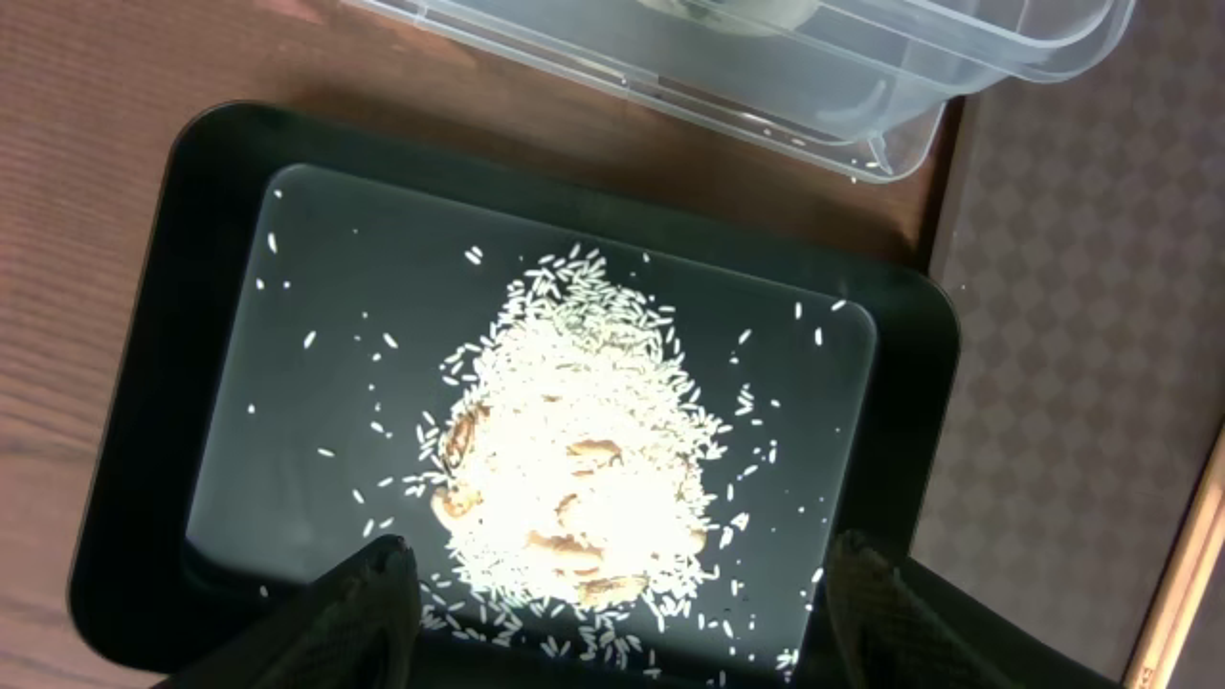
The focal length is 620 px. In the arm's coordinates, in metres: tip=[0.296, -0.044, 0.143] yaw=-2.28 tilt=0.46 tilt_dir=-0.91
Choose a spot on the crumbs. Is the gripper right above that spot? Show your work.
Crumbs: at (573, 460)
Spot straight below the gripper: (576, 431)
Offset right in the image ≈ -0.002 m
Offset up in the image ≈ -0.012 m
Image right, in the arm's axes = (cos(yaw), sin(yaw)) = (cos(-2.28), sin(-2.28)) = (-0.651, -0.759)
Image up, in the arm's axes = (-sin(yaw), cos(yaw)) = (0.759, -0.651)
Move = offset right × image right + offset up × image up = -0.002 × (-0.651, -0.759) + (-0.012) × (0.759, -0.651) = (-0.008, 0.009) m
New position = tip + move = (0.296, -0.044) + (-0.008, 0.009) = (0.288, -0.035) m
Length of the move = √((-0.008)² + 0.009²) = 0.012 m
Lined up (within 0.02 m)? 0.012 < 0.02, so yes
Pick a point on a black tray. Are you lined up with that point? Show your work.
Black tray: at (173, 383)
Spot straight below the gripper: (576, 431)
Offset right in the image ≈ -0.141 m
Offset up in the image ≈ 0.019 m
Image right, in the arm's axes = (cos(yaw), sin(yaw)) = (cos(-2.28), sin(-2.28)) = (-0.651, -0.759)
Image up, in the arm's axes = (-sin(yaw), cos(yaw)) = (0.759, -0.651)
Move = offset right × image right + offset up × image up = -0.141 × (-0.651, -0.759) + 0.019 × (0.759, -0.651) = (0.106, 0.095) m
New position = tip + move = (0.296, -0.044) + (0.106, 0.095) = (0.402, 0.051) m
Length of the move = √(0.106² + 0.095²) = 0.142 m
Lined up (within 0.02 m)? 0.142 ≥ 0.02, so no
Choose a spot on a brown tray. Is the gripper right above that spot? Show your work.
Brown tray: at (1072, 383)
Spot straight below the gripper: (576, 431)
Offset right in the image ≈ 0.208 m
Offset up in the image ≈ 0.018 m
Image right, in the arm's axes = (cos(yaw), sin(yaw)) = (cos(-2.28), sin(-2.28)) = (-0.651, -0.759)
Image up, in the arm's axes = (-sin(yaw), cos(yaw)) = (0.759, -0.651)
Move = offset right × image right + offset up × image up = 0.208 × (-0.651, -0.759) + 0.018 × (0.759, -0.651) = (-0.122, -0.170) m
New position = tip + move = (0.296, -0.044) + (-0.122, -0.170) = (0.174, -0.214) m
Length of the move = √((-0.122)² + (-0.170)²) = 0.209 m
Lined up (within 0.02 m)? 0.209 ≥ 0.02, so no
